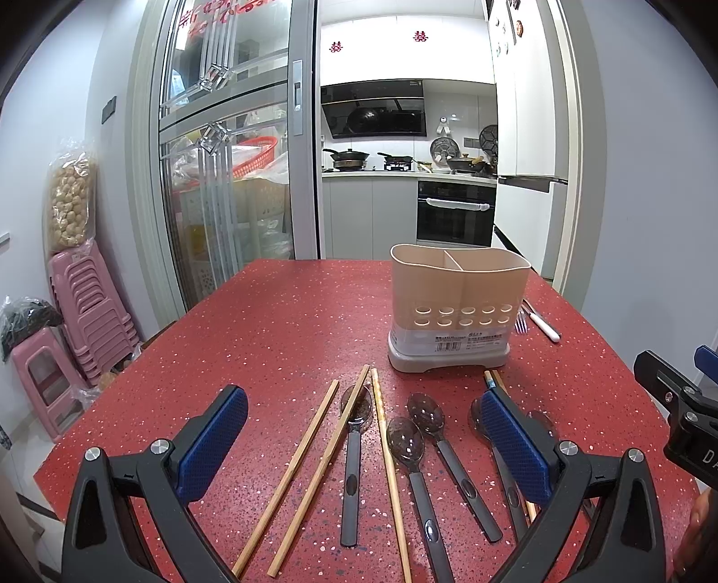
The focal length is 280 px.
- I'd like the distance from the camera to the red speckled counter at x=270, y=333. Report lengths in mm.
- 398 millimetres
- I need to know: is the surface at x=301, y=236 nearer the camera than the surface at x=543, y=337 is?
- No
- Estimate how far from the lens the surface at x=403, y=522 is. Report lengths in mm.
- 149 millimetres
- In the actual world, the surface at x=343, y=156 is how far from the red speckled counter at x=270, y=333 in mm?
- 2097 millimetres
